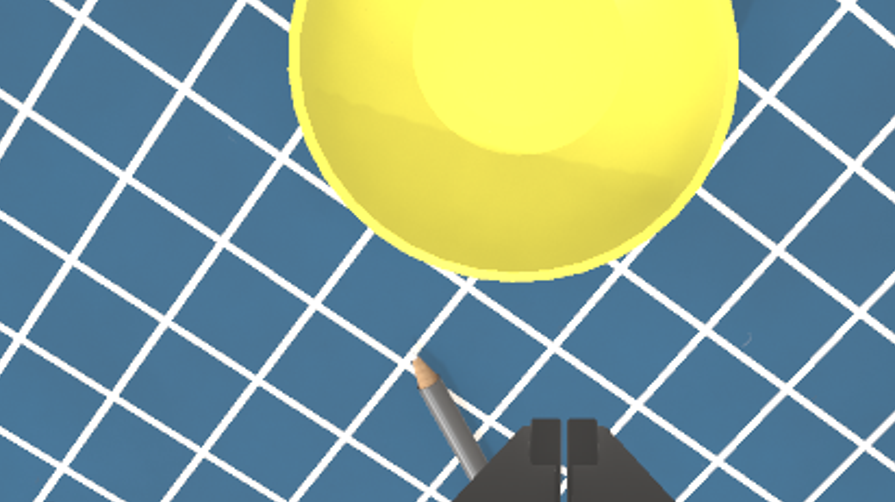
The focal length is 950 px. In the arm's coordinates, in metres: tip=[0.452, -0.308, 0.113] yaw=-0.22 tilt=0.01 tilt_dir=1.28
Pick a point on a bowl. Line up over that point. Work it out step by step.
Bowl: pixel (513, 59)
Going straight down, the gripper lands at: (564, 212)
Error right in the image ≈ -0.015 m
Error up in the image ≈ 0.046 m
Image right, in the arm's axes = (cos(yaw), sin(yaw)) = (cos(-0.22), sin(-0.22)) = (0.976, -0.218)
Image up, in the arm's axes = (-sin(yaw), cos(yaw)) = (0.218, 0.976)
Move = error right · image right + error up · image up = -0.015 · (0.976, -0.218) + 0.046 · (0.218, 0.976) = (-0.005, 0.048) m
New position = tip + move = (0.452, -0.308) + (-0.005, 0.048) = (0.447, -0.260) m
Distance to move = √((-0.005)² + 0.048²) = 0.048 m
Already lined up (within 0.02 m)? 0.048 ≥ 0.02, so no
